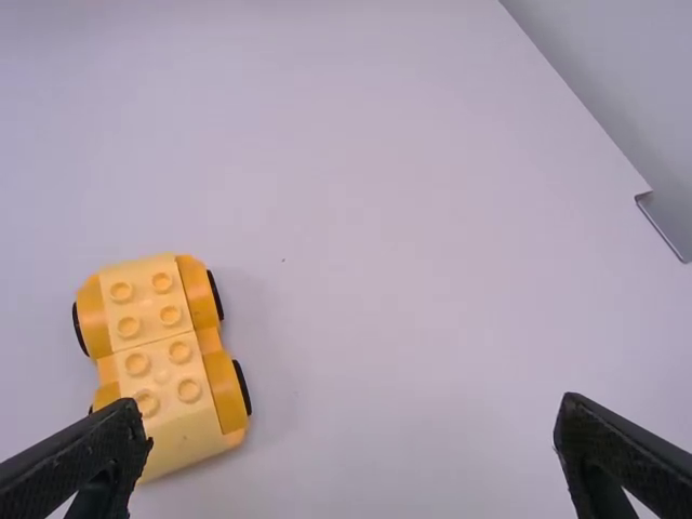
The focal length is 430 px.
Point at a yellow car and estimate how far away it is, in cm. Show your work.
Position in the image: (147, 316)
Opposite edges: (128, 262), (190, 463)
Size in the image = sqrt((190 - 128)^2 + (463 - 262)^2) = 210 px
True size: about 8.9 cm
Depth = focal length * true size / size in the image = 430 * 8.9 / 210 = 18.2 cm
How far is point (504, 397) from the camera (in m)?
0.236
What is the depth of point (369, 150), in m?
0.302
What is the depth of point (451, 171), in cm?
31.2
